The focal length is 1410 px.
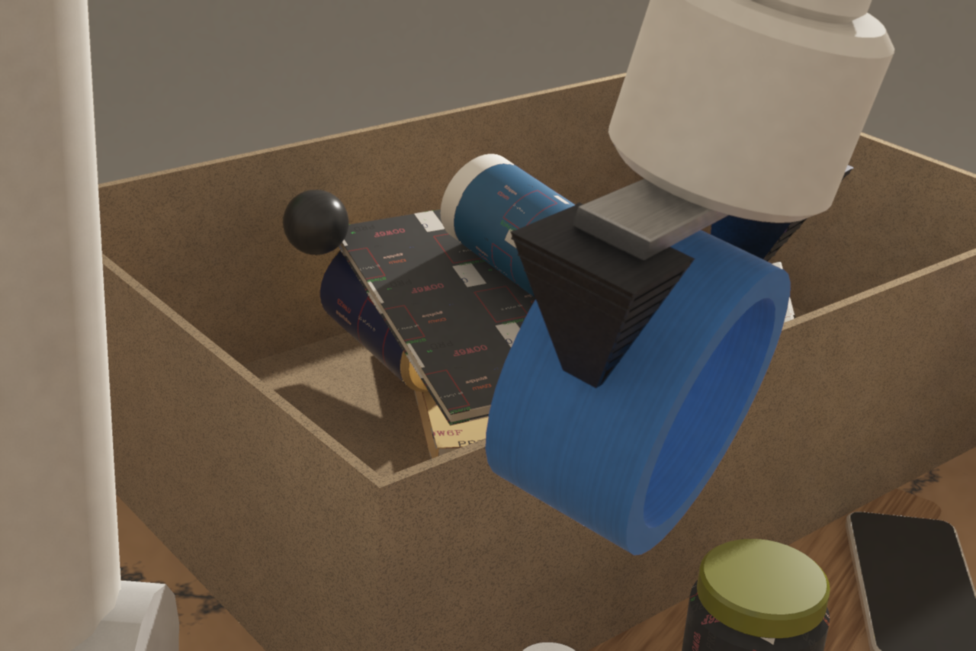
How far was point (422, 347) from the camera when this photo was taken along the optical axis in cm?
90.9

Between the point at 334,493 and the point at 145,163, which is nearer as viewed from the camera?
the point at 334,493

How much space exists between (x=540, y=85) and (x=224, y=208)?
330.7 centimetres

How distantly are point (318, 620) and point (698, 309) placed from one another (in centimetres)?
41.2

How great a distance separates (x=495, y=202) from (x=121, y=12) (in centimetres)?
405.7

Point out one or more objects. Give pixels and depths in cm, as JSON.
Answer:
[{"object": "jar", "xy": [757, 600], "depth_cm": 69.2}]

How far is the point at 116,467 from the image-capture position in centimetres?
90.8

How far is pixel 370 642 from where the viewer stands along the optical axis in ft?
2.27

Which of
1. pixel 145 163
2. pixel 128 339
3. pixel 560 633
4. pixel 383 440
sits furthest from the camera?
pixel 145 163

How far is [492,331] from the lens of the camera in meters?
0.93

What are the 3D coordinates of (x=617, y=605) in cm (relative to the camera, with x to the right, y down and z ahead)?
(7.4, 16.1, 80.9)

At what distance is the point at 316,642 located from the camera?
2.425ft

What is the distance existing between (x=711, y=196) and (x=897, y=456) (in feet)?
2.12

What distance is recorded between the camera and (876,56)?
354 millimetres

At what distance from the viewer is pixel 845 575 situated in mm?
884

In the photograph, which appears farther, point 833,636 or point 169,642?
point 833,636

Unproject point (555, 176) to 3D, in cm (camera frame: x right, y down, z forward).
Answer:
(5.8, -12.8, 121.2)

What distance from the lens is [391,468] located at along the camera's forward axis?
959 mm
